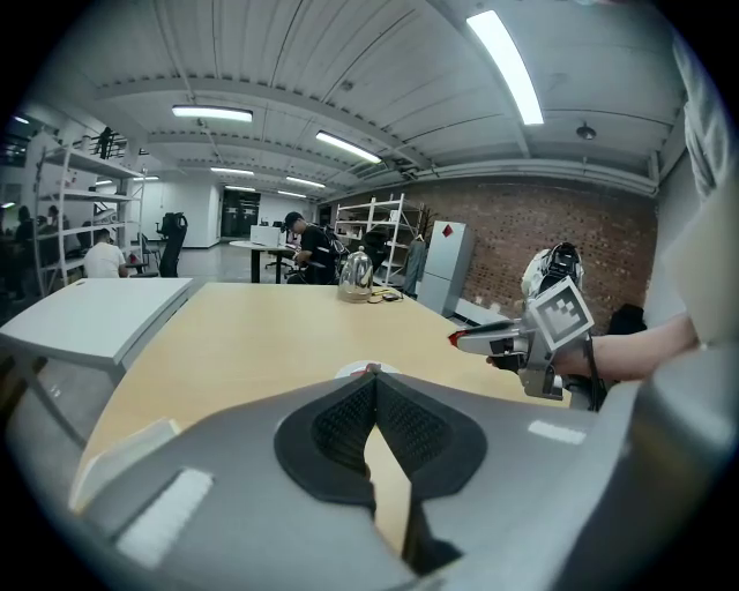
Estimate the camera's range to point x=289, y=143. In cm, please. Tell me briefly. Answer: Close to 283 cm.
What is the distance between point x=427, y=327 and point x=413, y=152, measured point to point? In cm, please. Tell me briefly. Answer: Around 340 cm.
I want to know how far point x=396, y=346 is from the camera. In cm, please. Answer in a sentence. Answer: Its depth is about 47 cm.
Can you tell me which is farther away, point x=483, y=278 or point x=265, y=222? Answer in a sentence. Answer: I think point x=265, y=222.
At what distance from the camera does point x=531, y=341 appear? In cm, please. Answer in a sentence. Answer: It's 17 cm away.
